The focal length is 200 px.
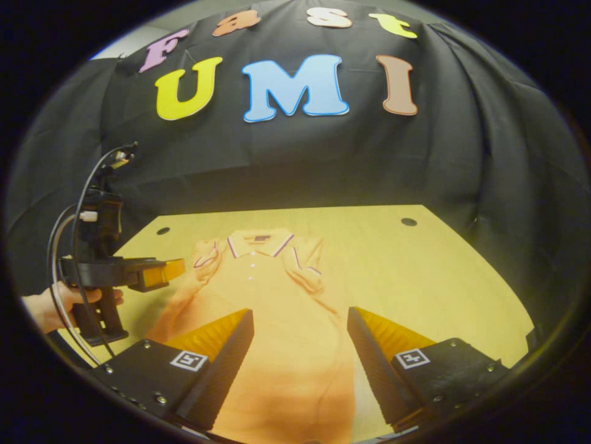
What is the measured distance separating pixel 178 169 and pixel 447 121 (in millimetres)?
1068

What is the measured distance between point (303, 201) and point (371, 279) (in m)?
0.42

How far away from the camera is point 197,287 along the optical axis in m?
0.34

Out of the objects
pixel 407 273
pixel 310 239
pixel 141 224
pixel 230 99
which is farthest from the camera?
pixel 141 224

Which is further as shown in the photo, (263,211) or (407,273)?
(263,211)

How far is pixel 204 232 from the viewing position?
0.55 meters

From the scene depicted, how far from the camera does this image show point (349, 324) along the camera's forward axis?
133 millimetres

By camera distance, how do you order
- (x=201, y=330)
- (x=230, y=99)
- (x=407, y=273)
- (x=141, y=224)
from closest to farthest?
(x=201, y=330), (x=407, y=273), (x=230, y=99), (x=141, y=224)

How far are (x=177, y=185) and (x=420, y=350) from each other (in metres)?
0.83

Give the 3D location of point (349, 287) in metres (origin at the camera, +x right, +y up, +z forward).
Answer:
(0.099, -0.137, 0.337)

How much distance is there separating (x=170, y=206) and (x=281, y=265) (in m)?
0.59

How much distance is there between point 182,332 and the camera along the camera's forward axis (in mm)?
242

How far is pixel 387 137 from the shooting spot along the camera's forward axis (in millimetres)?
580

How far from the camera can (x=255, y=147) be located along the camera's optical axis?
0.61m

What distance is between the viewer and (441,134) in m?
0.53

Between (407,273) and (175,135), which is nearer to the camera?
(407,273)

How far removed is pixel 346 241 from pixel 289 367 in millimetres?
350

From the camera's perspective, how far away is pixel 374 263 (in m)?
0.39

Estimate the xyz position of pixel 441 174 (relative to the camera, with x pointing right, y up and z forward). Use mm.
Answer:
(572, 219, 600)

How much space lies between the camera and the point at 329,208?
64.9 cm

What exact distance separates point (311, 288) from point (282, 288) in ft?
0.18

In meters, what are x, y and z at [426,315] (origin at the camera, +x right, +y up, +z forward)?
(0.224, -0.181, 0.248)

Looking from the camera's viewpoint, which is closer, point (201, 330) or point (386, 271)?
point (201, 330)
